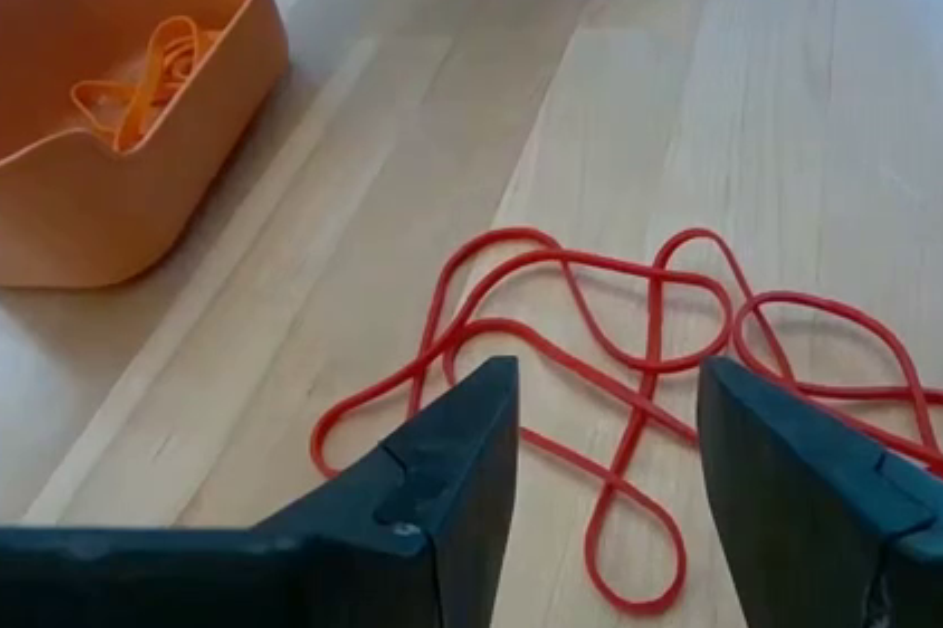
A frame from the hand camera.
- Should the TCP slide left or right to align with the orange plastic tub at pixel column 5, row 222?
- left
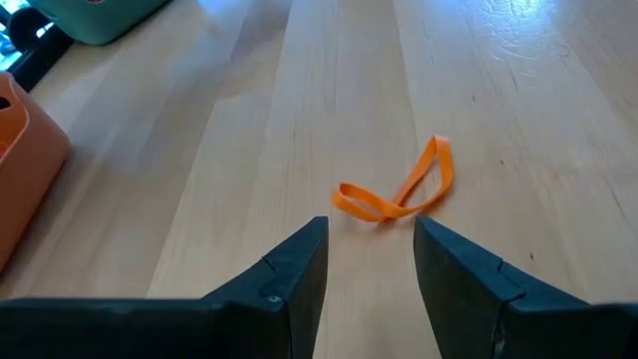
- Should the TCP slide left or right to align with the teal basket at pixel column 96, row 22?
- left
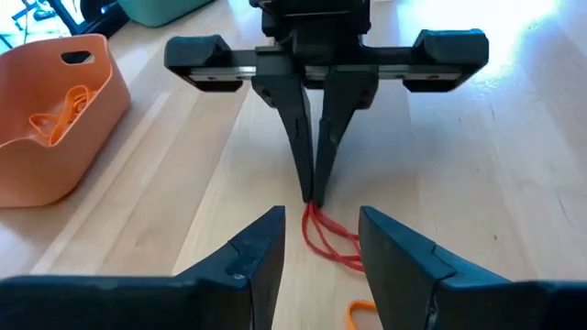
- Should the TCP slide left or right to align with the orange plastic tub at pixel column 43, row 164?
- left
